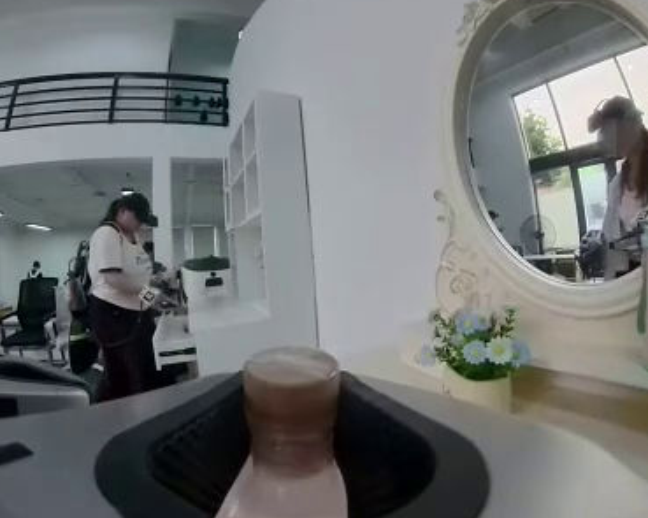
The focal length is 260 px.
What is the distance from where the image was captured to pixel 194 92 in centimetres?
311.3

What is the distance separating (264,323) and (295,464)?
45.24 inches

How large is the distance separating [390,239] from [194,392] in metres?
0.81

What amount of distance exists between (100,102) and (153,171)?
1365 mm

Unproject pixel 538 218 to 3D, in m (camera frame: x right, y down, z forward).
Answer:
(0.419, -0.074, 0.447)

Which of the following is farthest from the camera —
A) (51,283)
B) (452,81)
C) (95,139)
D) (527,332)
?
(95,139)

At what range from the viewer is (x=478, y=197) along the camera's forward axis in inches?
21.44

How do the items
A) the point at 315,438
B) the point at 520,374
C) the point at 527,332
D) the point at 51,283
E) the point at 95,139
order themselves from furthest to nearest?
the point at 95,139
the point at 51,283
the point at 527,332
the point at 520,374
the point at 315,438

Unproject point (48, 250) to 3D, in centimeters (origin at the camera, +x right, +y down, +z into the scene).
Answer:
(-498.6, -11.2, 337.5)

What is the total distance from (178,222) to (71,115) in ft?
7.37

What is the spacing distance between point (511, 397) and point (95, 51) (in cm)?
530.8

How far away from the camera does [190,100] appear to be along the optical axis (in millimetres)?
3089

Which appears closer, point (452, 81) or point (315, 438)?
point (315, 438)

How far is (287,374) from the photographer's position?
0.09 m

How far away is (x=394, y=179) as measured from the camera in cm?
79.5

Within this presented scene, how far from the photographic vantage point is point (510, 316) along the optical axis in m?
0.38

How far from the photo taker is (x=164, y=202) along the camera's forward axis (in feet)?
9.05

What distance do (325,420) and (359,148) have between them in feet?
3.17

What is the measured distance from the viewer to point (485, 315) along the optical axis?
383mm

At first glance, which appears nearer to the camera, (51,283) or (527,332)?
(527,332)

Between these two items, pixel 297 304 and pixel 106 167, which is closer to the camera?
pixel 297 304

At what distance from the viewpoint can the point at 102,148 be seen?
2.44m

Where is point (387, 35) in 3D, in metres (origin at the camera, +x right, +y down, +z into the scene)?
(0.223, -0.720, 0.703)
